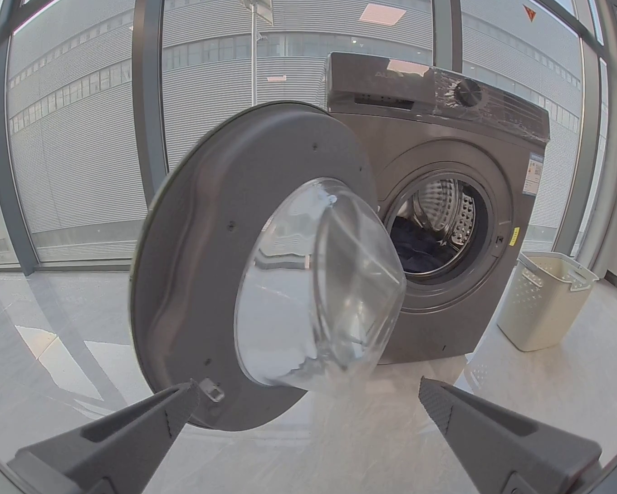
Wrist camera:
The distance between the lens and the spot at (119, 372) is 607 mm.
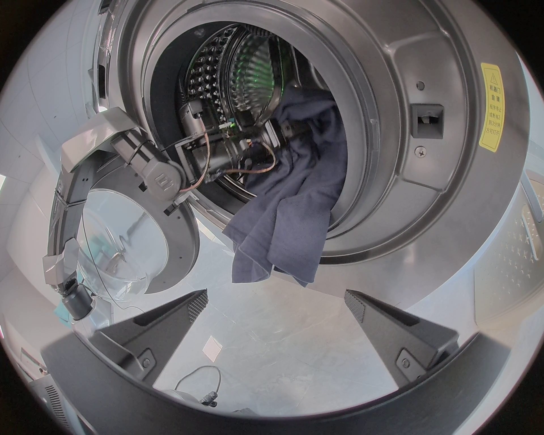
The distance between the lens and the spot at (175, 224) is 305 mm.
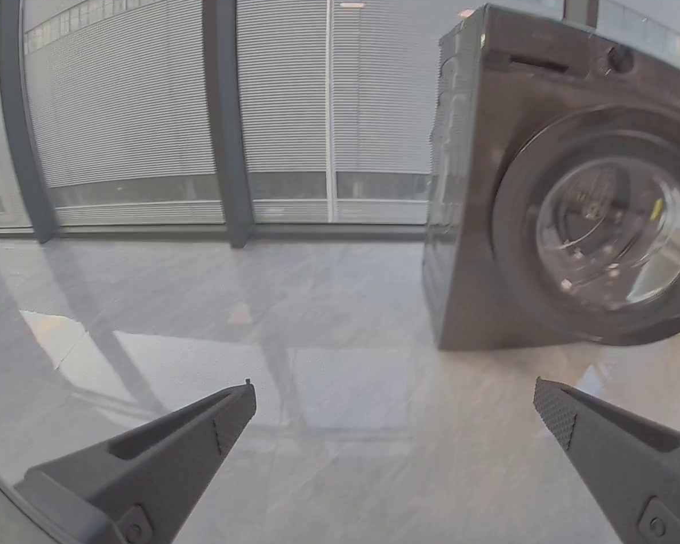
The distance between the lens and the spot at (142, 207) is 1440 mm.
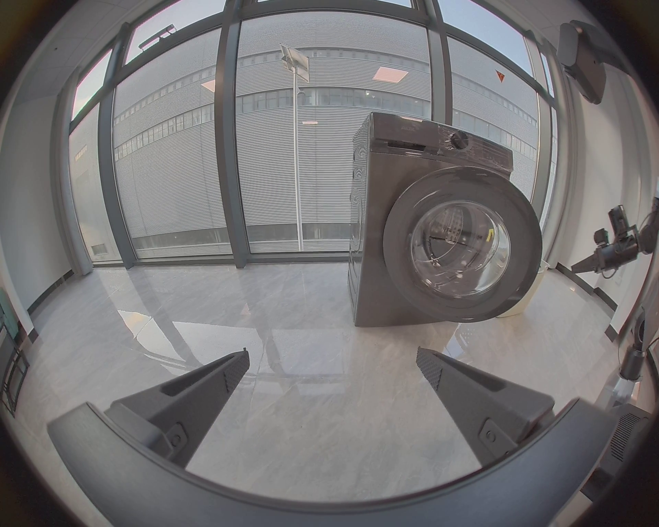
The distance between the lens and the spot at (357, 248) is 730 mm.
